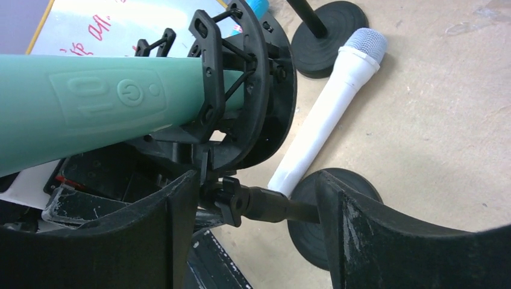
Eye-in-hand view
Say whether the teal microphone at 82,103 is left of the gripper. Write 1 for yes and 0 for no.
1

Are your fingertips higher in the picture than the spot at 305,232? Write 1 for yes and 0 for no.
1

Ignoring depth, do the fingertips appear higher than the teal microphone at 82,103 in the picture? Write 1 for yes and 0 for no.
0

